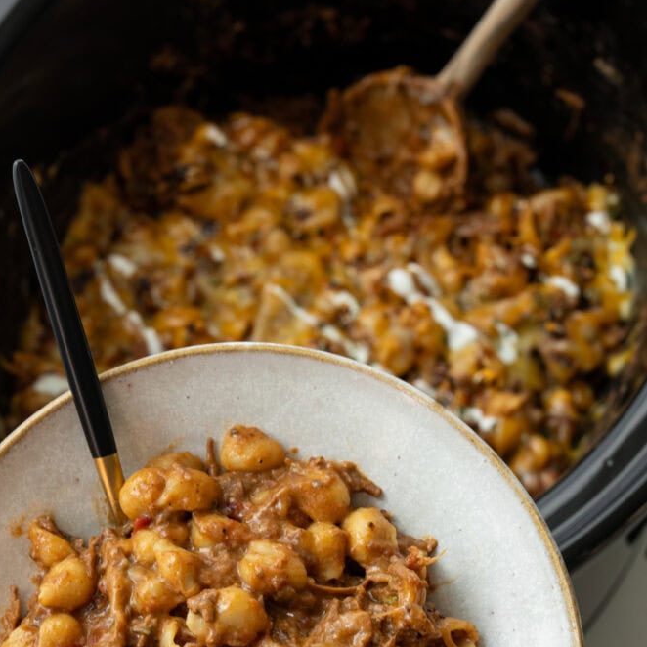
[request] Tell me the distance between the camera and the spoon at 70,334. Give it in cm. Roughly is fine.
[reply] 47 cm.
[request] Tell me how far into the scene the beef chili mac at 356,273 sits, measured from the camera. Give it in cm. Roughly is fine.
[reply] 72 cm.
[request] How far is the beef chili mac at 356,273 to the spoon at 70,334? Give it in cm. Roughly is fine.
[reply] 28 cm.
